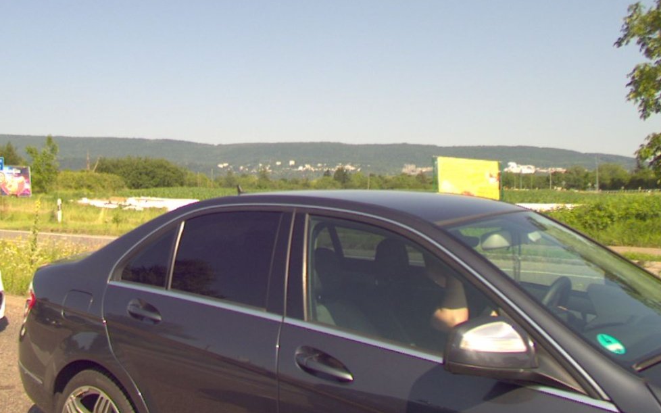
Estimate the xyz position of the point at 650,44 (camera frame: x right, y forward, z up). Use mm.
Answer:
(10793, 25181, 5517)

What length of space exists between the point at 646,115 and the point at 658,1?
14.0ft

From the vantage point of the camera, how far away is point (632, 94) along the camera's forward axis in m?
29.2

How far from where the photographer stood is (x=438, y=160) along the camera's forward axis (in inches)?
1009

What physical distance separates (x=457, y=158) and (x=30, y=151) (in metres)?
51.9

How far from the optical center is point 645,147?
25398mm

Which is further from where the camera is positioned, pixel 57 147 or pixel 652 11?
pixel 57 147

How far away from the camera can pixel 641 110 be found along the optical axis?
26355mm

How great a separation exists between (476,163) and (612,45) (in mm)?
6586

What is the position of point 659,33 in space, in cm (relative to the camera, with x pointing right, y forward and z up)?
(1194, 2709, 631)

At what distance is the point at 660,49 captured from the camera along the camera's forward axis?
2678cm

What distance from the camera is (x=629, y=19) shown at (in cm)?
2637

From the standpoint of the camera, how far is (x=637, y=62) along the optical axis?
24.9 metres

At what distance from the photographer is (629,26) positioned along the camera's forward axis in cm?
2684

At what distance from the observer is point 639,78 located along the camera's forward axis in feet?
95.9

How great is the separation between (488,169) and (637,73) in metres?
6.92

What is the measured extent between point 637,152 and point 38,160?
58.8 m

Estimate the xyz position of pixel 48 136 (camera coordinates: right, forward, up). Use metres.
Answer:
(-29.60, 66.65, 7.10)

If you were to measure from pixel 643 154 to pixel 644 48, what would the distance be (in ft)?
19.7
